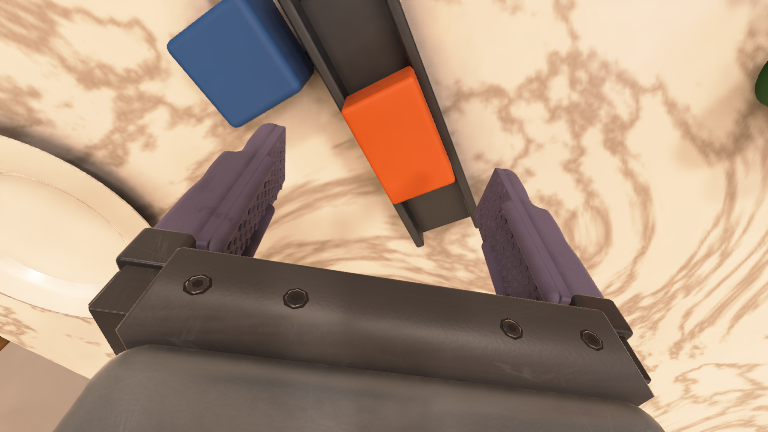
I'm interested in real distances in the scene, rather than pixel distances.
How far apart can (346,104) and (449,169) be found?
82 millimetres

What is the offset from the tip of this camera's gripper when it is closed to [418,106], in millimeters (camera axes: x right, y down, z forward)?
(19, -47, 44)

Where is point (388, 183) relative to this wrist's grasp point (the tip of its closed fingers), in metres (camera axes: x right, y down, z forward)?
(0.001, -0.003, 0.078)

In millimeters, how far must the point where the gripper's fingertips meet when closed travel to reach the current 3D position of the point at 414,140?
67

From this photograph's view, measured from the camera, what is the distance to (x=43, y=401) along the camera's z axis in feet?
5.360

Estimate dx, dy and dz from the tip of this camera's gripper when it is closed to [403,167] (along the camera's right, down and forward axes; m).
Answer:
(0.012, -0.013, 0.070)

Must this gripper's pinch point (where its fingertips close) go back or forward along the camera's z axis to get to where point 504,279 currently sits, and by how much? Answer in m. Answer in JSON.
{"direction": "back", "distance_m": 0.029}

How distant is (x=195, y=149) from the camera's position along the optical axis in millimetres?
284

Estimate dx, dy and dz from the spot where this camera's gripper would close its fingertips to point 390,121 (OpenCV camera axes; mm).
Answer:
(2, -39, 50)

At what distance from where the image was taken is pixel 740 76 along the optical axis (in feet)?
0.780

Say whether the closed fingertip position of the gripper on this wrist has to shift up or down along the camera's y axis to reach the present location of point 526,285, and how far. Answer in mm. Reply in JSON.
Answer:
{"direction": "down", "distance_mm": 43}

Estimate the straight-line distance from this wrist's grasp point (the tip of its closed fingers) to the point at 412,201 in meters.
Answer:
0.141

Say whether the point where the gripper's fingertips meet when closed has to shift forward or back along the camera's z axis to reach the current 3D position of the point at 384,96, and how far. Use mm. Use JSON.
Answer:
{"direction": "forward", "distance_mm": 41}

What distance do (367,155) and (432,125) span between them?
0.047 meters

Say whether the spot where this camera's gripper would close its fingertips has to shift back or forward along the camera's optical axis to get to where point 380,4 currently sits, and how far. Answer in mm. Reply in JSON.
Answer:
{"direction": "forward", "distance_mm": 48}

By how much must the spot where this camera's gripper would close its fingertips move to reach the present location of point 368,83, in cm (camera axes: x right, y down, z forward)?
(-1.3, -7.4, 7.7)

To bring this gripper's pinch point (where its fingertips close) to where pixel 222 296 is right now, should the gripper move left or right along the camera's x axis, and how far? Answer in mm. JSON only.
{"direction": "left", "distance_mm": 31}

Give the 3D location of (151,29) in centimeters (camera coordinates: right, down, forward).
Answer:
(-16.4, -13.2, 22.7)

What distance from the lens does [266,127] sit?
0.133 metres

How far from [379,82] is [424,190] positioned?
79 mm
